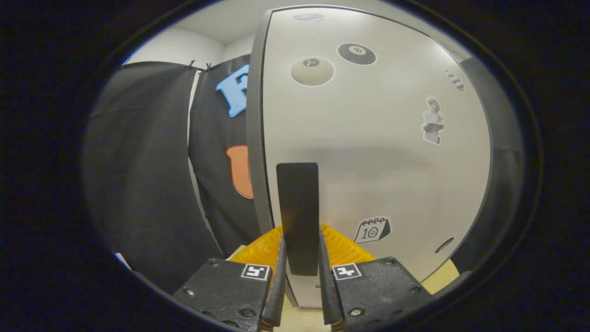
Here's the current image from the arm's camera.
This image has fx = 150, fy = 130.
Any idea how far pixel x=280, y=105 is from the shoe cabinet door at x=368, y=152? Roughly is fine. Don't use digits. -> ten centimetres
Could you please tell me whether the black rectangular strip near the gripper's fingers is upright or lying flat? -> Upright
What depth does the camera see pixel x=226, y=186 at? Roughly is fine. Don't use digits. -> seventy-eight centimetres
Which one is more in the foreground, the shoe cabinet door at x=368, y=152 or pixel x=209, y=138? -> the shoe cabinet door at x=368, y=152
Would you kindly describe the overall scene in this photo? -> A wide, round camera view shows a large pale panel with several pictures stuck on it, and a two-fingered gripper reaching in from below. Dark fabric hangs to the left, with large colourful letter shapes in front of it. A pale wall is visible at the top.
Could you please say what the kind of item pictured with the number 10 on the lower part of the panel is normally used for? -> It looks like a calendar, which is normally used for keeping track of dates.
